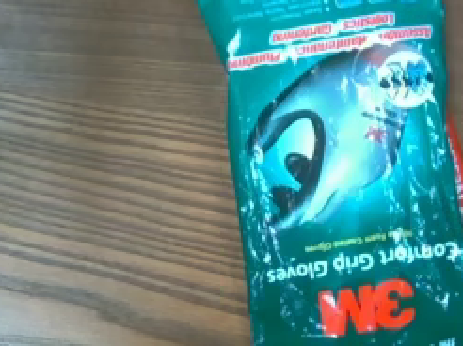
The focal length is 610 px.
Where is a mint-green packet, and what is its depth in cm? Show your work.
Position in the image: (326, 15)
Opposite edges: (238, 206), (451, 172)
Apparent size = √((451 − 238)² + (206 − 172)²) = 216 px
Real size ≈ 12.5 cm
Depth = focal length × real size ÷ apparent size = 610 × 12.5 ÷ 216 = 35.3 cm
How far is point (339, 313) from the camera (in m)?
0.37
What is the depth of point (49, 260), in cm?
38.6
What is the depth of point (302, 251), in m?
0.37
